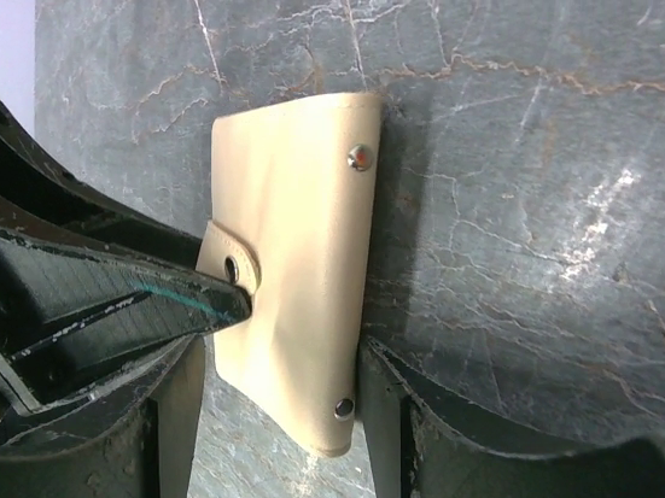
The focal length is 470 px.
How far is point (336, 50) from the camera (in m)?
0.152
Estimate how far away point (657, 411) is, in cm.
9.3
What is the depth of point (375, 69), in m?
0.140
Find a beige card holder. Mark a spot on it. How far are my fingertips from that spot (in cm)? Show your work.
Where the fingertips would meet: at (279, 347), depth ≈ 14.9 cm
Beige card holder: at (292, 163), depth ≈ 13.7 cm
Forward = object depth − fingertip depth = 13.7 − 14.9 = -1.2 cm
Right of the fingertips ≈ 0.4 cm
Down from the fingertips ≈ -5.5 cm
Total distance = √(forward² + right² + down²) = √((-1.2)² + 0.4² + (-5.5)²) = 5.6 cm
